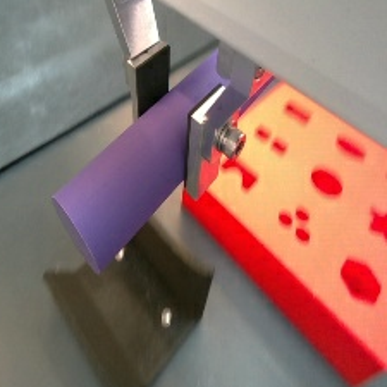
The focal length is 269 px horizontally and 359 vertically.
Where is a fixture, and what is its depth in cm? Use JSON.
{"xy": [126, 324], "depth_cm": 26.6}
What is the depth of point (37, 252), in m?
0.31
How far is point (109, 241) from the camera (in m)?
0.12
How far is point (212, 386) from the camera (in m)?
0.25
